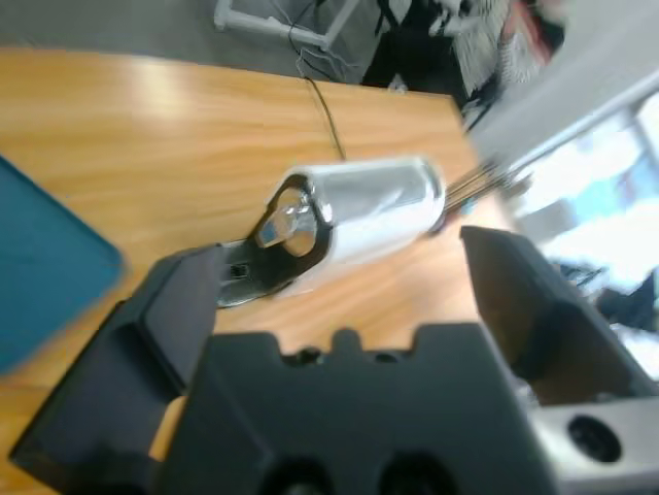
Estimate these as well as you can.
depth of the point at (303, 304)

About 47.8 cm.

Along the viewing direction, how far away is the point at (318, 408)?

About 4.6 cm.

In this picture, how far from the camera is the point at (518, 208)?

About 227.8 cm.

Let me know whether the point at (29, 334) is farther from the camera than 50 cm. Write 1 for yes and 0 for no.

0

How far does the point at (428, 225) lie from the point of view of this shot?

About 39.1 cm.

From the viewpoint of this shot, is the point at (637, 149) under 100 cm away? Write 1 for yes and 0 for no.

0

